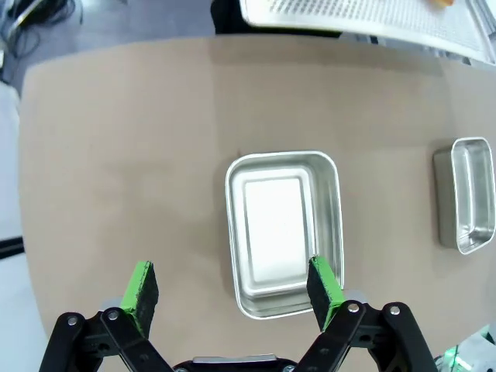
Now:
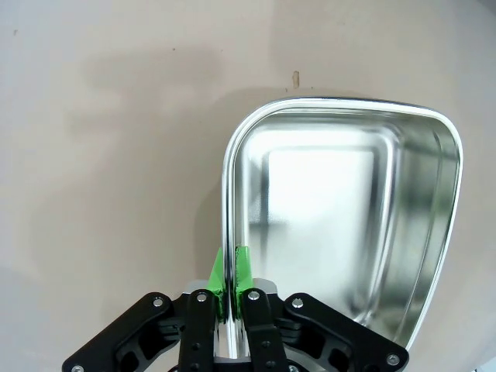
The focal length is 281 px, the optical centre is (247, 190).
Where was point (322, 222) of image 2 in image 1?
[266, 220]
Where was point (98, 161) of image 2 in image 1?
[150, 209]
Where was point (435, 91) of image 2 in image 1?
[318, 137]
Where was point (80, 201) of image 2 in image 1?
[142, 231]
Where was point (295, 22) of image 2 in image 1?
[232, 126]
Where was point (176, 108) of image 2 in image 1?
[185, 178]
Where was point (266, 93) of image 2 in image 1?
[225, 163]
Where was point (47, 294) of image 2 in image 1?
[119, 296]
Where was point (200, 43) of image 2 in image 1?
[191, 146]
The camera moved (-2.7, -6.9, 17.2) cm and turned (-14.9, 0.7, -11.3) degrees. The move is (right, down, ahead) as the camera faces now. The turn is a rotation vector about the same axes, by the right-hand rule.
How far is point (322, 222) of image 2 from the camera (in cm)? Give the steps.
Match in image 1: (266, 220)
Lens distortion: small
Without the rotation = (266, 220) rotated by (14.9, -0.7, 11.3) degrees = (264, 150)
Shift in y = 150 - 222 = -72 px
Pixels from centre = 150 - 190 = -40 px
Depth = (focal length * move down - pixels from centre * move ahead) / shift = (281 * (-6.9) - (-40) * 17.2) / (-72) = (-1938.9 - (-688)) / (-72) = -1250.9 / (-72) = 17.4 cm
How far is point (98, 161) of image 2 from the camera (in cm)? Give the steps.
Match in image 1: (150, 209)
Lens distortion: too large to triangulate
Estimated depth ~ 15.6 cm
